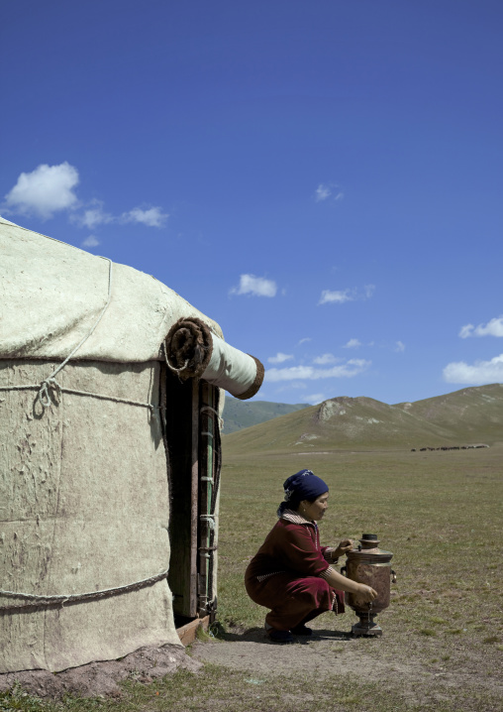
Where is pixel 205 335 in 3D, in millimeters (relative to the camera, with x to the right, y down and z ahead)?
(-328, -145, 4707)

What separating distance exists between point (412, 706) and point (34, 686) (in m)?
2.16

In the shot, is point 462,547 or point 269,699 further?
point 462,547

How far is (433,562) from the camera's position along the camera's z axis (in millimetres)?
9656

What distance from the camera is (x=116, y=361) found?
14.4 ft

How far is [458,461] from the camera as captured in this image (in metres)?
51.7

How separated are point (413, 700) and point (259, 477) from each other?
32.7 m

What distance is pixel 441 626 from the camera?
6.12m

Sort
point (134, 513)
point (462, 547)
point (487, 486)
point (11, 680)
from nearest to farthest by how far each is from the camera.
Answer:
1. point (11, 680)
2. point (134, 513)
3. point (462, 547)
4. point (487, 486)

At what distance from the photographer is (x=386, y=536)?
41.3 feet

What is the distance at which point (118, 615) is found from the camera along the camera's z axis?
169 inches

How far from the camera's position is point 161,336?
473cm

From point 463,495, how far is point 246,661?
19.9 metres

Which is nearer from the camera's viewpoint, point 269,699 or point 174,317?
point 269,699

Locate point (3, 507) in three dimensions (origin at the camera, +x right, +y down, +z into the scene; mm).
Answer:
(-1437, 875, 3826)

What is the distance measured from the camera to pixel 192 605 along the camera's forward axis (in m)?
5.38

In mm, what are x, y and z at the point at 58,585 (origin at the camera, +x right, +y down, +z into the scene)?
(-1161, 1381, 3979)

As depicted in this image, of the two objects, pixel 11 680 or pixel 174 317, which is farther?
pixel 174 317

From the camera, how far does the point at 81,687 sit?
151 inches

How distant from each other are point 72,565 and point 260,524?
10.8 metres

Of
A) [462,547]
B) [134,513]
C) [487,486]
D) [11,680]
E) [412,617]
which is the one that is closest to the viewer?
[11,680]

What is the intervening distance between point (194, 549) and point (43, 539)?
69.1 inches

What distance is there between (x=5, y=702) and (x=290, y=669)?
184cm
